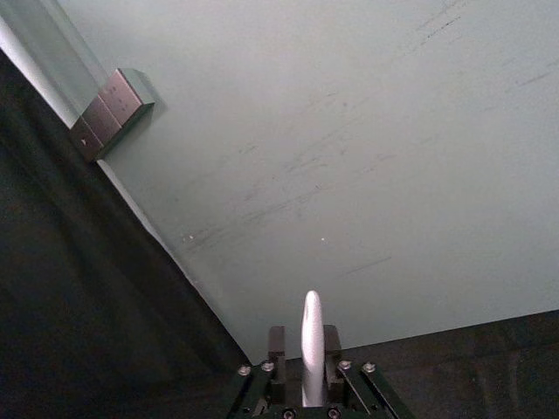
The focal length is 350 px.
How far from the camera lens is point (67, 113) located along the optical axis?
2.790 ft

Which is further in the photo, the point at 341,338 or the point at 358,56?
the point at 341,338

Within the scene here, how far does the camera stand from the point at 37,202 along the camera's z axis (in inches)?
31.82

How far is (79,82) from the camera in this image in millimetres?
813

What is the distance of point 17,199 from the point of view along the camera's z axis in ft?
2.579

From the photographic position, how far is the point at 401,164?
0.603 m

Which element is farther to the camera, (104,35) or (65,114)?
(65,114)

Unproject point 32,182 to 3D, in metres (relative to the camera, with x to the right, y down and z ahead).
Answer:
(-0.588, -0.068, 0.813)

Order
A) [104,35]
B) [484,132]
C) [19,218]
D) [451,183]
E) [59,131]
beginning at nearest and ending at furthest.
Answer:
[484,132], [451,183], [104,35], [19,218], [59,131]

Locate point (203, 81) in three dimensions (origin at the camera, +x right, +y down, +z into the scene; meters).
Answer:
(-0.150, -0.259, 0.688)

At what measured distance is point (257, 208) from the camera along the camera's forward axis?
76.3cm

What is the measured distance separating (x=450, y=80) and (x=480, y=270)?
34.2 centimetres

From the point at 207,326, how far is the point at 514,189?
762 mm

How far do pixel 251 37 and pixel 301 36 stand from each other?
0.096 meters

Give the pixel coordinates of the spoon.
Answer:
(311, 344)

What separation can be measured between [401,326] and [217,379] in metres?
0.419

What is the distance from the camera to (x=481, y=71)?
19.83 inches

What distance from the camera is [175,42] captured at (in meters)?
0.676
